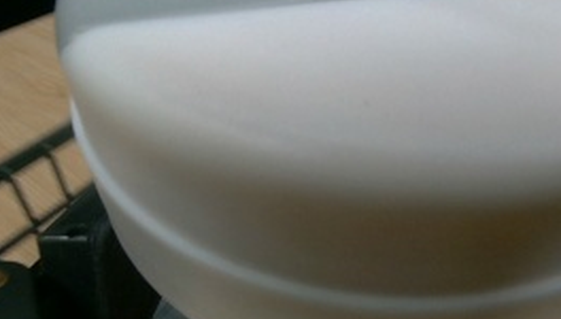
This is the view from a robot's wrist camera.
Check whether the distance from the camera to the point at x=71, y=226 is below 3 centimetres.
=> No.
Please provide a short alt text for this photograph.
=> A smooth, rounded white object fills most of the view, with black parts and a wood-toned surface at the left.
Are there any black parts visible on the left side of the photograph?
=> Yes, there are.
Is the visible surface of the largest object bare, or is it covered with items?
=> It is bare.
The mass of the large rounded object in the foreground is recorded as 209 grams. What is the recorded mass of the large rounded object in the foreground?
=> The recorded mass of the object is 209 grams.
I'd like the distance from the camera to the point located at x=402, y=164. (Unit: cm) Round it. Answer in a sentence.
=> The point located at x=402, y=164 sits 4 centimetres from the camera.
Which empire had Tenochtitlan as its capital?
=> Tenochtitlan was the capital of the Aztec Empire.
which one is more distant the point at x=71, y=130 or the point at x=66, y=107
Answer in a sentence.
=> Of the two, the point at x=71, y=130 and the point at x=66, y=107, the farther is the point at x=66, y=107.
